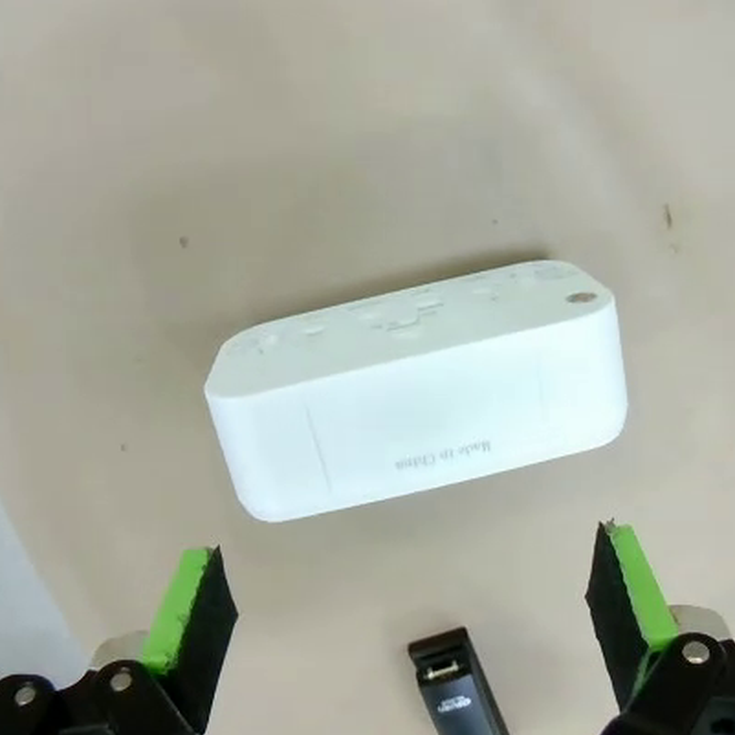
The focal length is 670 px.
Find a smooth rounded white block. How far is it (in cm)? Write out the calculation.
Location: (420, 391)
Opposite edges: (219, 437), (620, 341)
Span in pixels = √((620 - 219)² + (437 - 341)²) = 412 px
True span ≈ 12.9 cm
Distance from the camera = focal length × true span / span in pixels = 670 × 12.9 / 412 = 21.0 cm
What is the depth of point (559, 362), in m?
0.19
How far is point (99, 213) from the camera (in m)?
0.24
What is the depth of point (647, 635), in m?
0.10
